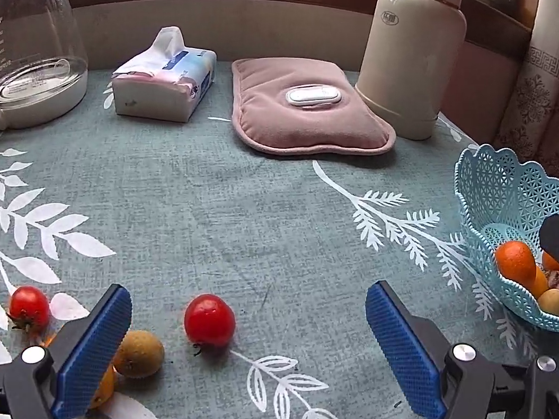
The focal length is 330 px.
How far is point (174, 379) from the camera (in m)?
0.148
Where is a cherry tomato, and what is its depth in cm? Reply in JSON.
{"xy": [209, 319], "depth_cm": 15.4}
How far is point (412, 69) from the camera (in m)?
0.329
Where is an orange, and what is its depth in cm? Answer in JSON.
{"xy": [515, 259], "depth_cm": 15.6}
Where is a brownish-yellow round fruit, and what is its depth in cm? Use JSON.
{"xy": [138, 357], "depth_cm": 13.6}
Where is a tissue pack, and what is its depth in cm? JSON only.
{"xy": [165, 82], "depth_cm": 31.7}
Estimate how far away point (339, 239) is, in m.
0.233
